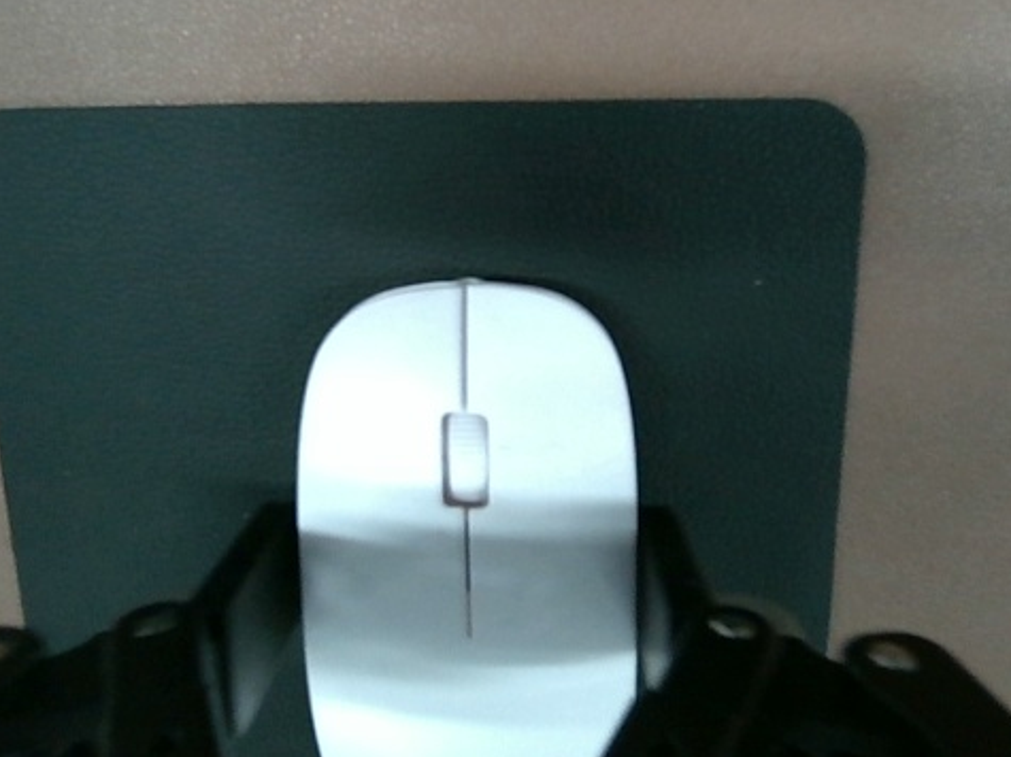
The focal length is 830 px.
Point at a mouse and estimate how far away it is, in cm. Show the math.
Position in the image: (471, 468)
Edge pixels: (299, 519), (637, 519)
Apparent size = 637 − 299 = 338 px
True size ≈ 5.7 cm
Depth = focal length × true size / apparent size = 830 × 5.7 / 338 = 14.0 cm
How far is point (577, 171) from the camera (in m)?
0.142
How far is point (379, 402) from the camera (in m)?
0.137
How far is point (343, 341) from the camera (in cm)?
13.9
